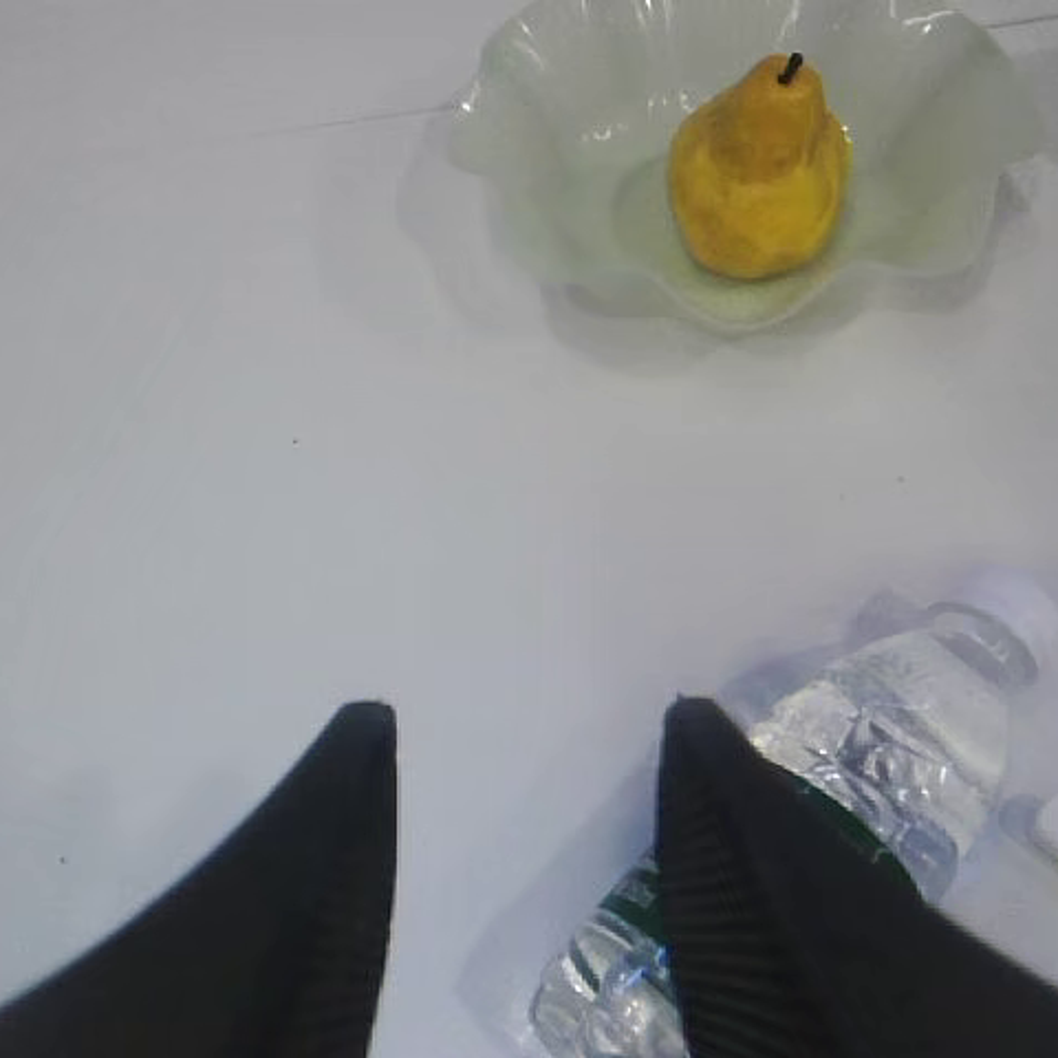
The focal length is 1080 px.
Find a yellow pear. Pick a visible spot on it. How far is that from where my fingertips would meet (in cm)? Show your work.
Where the fingertips would meet: at (526, 779), depth ≈ 12.0 cm
Yellow pear: at (757, 170), depth ≈ 38.9 cm
Ahead = object depth − fingertip depth = 38.9 − 12.0 = 26.9 cm
Right of the fingertips ≈ 8.8 cm
Down from the fingertips ≈ -14.7 cm
Total distance = √(ahead² + right² + down²) = √(26.9² + 8.8² + (-14.7)²) = 31.9 cm
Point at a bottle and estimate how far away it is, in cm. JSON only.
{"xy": [898, 726], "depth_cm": 27.8}
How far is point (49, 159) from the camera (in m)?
0.513
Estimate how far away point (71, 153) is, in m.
0.514
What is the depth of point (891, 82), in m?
0.453
